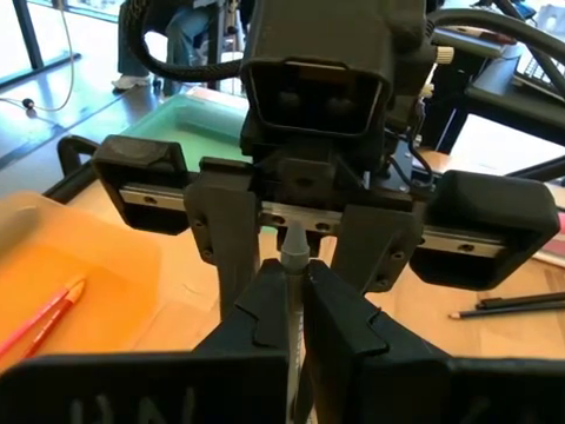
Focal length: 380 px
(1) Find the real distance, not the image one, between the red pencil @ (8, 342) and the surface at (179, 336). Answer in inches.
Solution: About 6.0 in apart.
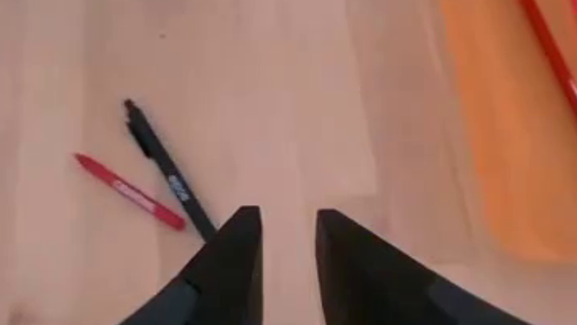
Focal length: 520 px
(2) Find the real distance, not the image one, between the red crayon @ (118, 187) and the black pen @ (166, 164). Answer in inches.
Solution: About 1.3 in apart.
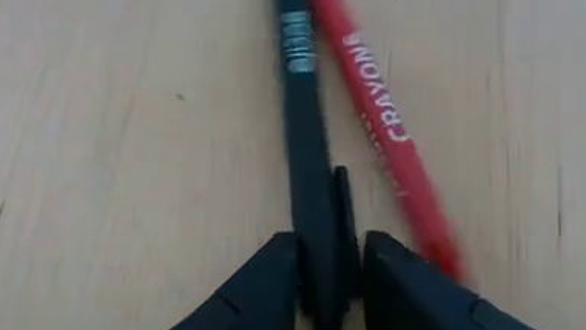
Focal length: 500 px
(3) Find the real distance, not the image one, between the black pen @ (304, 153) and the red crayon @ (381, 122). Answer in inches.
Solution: About 0.7 in apart.
